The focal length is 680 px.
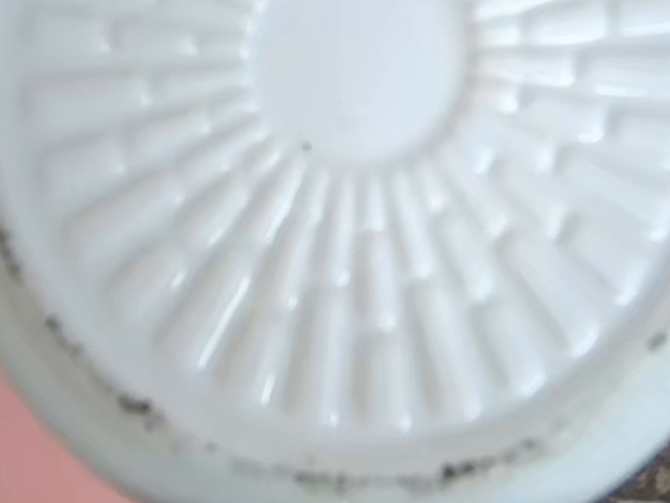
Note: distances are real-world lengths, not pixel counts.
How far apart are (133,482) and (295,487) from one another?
0.56 inches

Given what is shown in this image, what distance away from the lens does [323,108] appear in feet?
0.214

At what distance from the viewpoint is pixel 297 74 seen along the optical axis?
0.214ft

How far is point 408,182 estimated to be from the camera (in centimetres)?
6.4

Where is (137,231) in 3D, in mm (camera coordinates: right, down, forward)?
(-18, -2, 63)

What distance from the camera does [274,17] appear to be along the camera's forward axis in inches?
2.57

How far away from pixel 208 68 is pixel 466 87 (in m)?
0.025

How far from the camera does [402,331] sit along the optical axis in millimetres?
63

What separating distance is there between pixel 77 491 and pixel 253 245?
19.9 centimetres

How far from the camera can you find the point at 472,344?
0.203 ft

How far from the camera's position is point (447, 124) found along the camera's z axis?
6.4cm

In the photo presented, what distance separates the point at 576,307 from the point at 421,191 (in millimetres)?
17

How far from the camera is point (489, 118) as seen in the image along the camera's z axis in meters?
0.063

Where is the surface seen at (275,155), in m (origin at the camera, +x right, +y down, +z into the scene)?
(-0.006, -0.009, 0.065)

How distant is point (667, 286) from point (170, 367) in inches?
1.74

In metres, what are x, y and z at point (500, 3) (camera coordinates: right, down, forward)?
(0.016, -0.023, 0.063)

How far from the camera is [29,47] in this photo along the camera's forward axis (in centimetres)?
6.1

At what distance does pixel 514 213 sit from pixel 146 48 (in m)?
0.038
